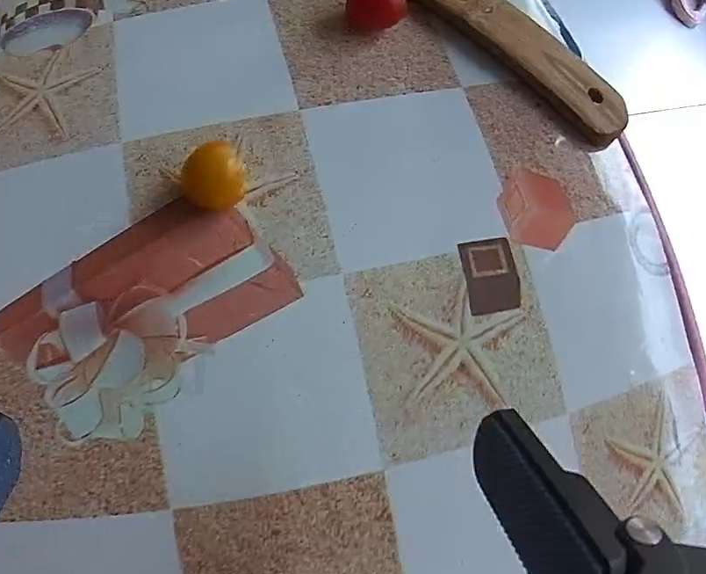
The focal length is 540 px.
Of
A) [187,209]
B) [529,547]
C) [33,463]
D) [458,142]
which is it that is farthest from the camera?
[458,142]

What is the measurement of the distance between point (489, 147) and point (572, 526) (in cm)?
14.8

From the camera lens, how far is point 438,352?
6.74 inches

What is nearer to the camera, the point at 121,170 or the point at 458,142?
the point at 121,170

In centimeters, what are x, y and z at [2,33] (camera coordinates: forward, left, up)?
(18.1, 15.0, 11.3)

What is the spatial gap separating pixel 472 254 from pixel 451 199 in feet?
0.07

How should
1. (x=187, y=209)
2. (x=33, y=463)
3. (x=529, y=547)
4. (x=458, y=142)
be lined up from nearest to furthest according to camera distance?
(x=529, y=547) → (x=33, y=463) → (x=187, y=209) → (x=458, y=142)

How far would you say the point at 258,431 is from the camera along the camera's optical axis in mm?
157

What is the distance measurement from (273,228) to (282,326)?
0.108ft

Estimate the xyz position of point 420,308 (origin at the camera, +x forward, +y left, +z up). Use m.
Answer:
(0.174, -0.022, -0.007)

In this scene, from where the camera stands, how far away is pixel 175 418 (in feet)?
0.51

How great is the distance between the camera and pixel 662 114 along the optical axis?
0.95 meters

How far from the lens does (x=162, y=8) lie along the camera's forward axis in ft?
0.64

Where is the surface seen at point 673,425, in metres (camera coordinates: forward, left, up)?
(0.171, -0.121, -0.051)

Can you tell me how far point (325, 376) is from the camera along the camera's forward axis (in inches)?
6.47

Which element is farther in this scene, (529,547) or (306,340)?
(306,340)

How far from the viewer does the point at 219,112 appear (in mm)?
183

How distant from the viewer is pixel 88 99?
17.8 centimetres

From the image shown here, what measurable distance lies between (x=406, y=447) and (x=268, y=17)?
17.0 centimetres

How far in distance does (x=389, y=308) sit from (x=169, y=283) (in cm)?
7.1

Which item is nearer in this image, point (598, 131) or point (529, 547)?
point (529, 547)

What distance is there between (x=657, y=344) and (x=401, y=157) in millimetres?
119

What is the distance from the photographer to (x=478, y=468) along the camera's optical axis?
0.367ft
